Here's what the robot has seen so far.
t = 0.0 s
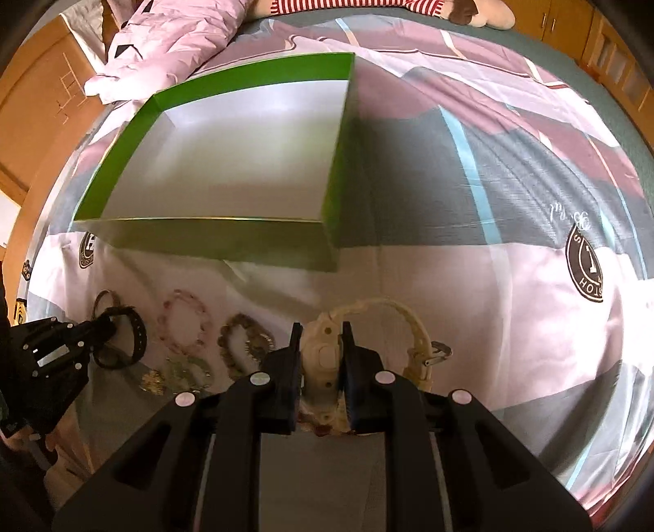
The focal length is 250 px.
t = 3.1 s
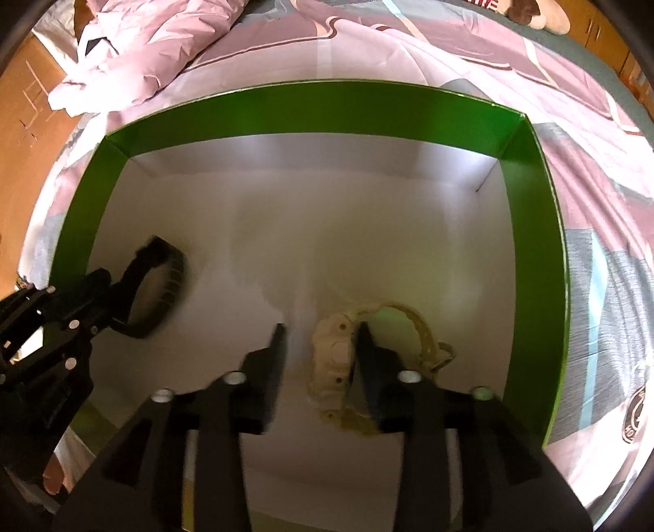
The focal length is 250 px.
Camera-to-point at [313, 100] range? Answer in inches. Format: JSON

{"value_in": 3.9}

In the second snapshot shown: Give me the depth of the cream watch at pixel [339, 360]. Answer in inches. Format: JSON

{"value_in": 3.5}

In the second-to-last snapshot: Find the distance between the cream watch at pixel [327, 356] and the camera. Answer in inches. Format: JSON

{"value_in": 3.4}

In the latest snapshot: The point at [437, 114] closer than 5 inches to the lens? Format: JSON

{"value": true}

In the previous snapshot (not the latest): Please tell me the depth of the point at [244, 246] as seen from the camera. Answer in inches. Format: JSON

{"value_in": 6.3}

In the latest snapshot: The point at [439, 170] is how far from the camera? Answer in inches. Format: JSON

{"value_in": 5.0}

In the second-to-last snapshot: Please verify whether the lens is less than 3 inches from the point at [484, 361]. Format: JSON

{"value": false}

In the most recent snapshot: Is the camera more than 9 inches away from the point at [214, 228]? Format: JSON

{"value": false}

